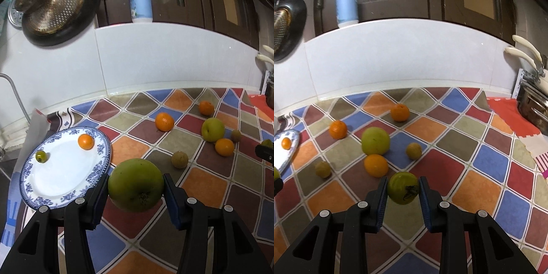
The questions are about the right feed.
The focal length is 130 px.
From where this photo was taken, how far away is the small green tomato near (403, 187)? [centimetres] 9.7 centimetres
The apple near (413, 150) and the orange near (376, 165): which is further from the camera? The apple
Next, the distance between the orange near (376, 165) and the spot at (508, 200). [centimetres] 21.8 centimetres
I want to know how far the spot at (379, 188) is from the camera. [centimetres] 8.9 centimetres
